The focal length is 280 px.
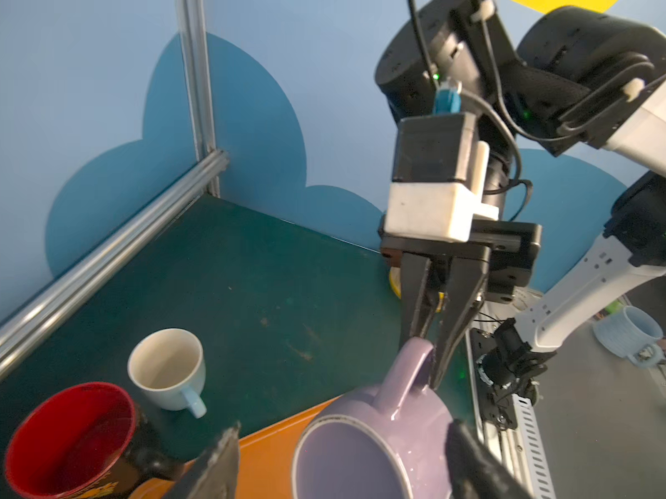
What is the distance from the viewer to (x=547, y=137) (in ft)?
0.657

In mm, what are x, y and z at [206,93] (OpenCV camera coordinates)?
(-272, -309, 645)

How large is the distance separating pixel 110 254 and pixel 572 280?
729mm

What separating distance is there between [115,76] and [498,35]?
0.526 meters

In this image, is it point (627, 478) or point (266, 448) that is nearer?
point (266, 448)

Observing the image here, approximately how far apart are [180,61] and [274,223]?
0.351m

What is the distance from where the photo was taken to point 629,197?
1.163ft

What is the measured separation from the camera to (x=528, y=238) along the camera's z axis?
0.546 feet

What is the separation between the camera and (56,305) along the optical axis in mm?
393

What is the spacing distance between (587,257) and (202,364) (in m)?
0.561

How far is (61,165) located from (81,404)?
300 millimetres

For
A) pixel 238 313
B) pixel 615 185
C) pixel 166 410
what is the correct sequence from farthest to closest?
pixel 615 185
pixel 238 313
pixel 166 410

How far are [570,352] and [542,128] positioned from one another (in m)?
0.709

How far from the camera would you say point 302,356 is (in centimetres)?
50.4

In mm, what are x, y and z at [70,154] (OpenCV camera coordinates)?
(-367, -123, 417)

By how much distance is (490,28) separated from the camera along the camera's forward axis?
0.171 metres

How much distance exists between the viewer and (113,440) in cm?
35.8

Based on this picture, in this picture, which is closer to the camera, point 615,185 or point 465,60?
point 465,60

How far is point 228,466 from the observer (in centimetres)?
7.3

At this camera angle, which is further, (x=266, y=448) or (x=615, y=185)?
(x=615, y=185)

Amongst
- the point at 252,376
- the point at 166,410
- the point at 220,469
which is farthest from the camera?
the point at 252,376

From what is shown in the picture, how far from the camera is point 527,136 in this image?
20.5 cm

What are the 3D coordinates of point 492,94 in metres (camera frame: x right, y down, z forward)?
(0.102, -0.091, 0.185)
